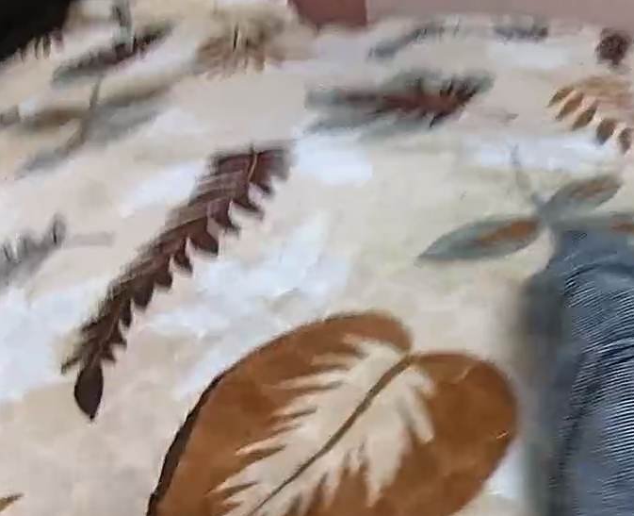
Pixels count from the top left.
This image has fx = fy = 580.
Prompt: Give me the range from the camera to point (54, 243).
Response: 33.9 centimetres

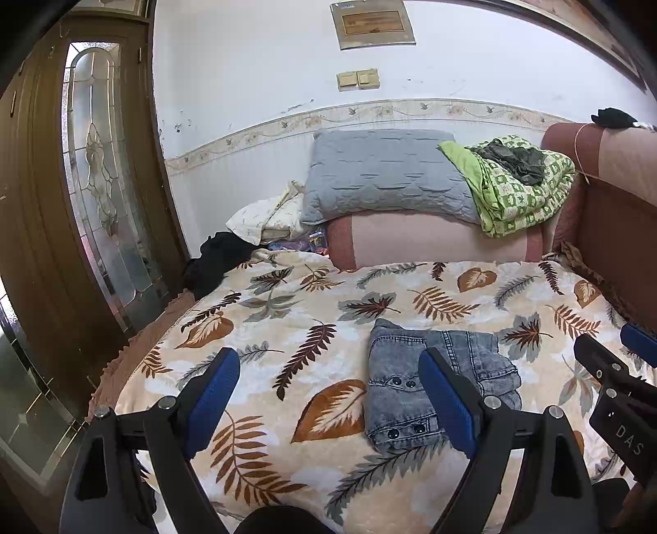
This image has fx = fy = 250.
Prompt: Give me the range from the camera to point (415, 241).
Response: 78.0 centimetres

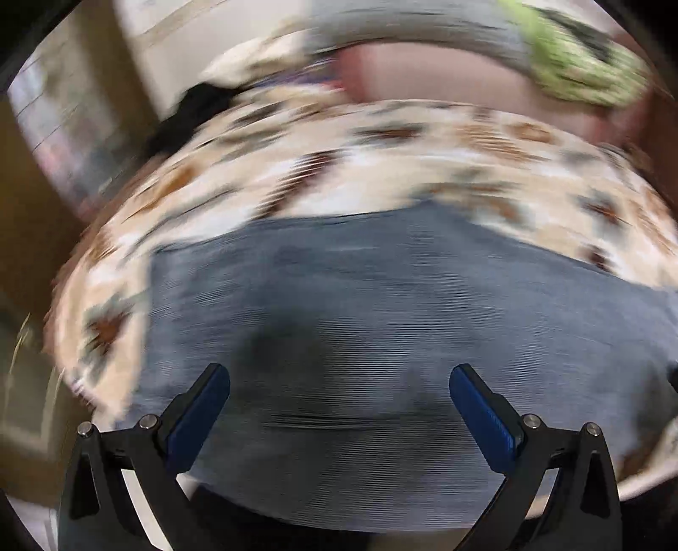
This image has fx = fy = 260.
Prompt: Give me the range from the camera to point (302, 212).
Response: 26.9 centimetres

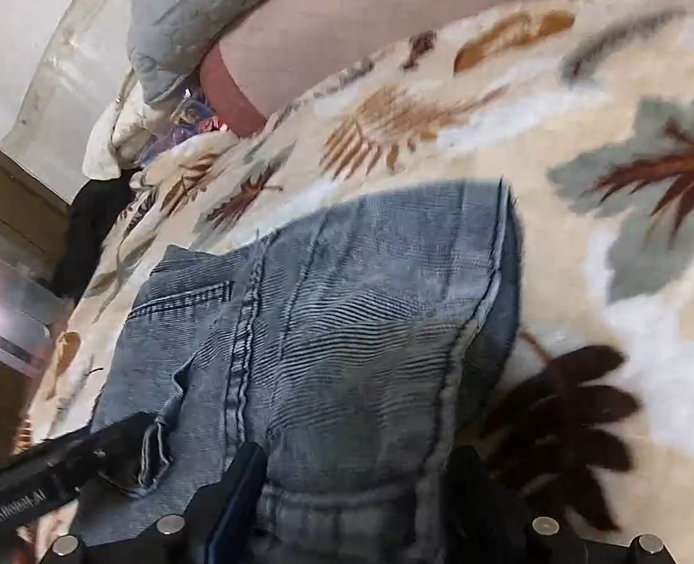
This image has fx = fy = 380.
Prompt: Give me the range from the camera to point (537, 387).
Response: 11.8 centimetres

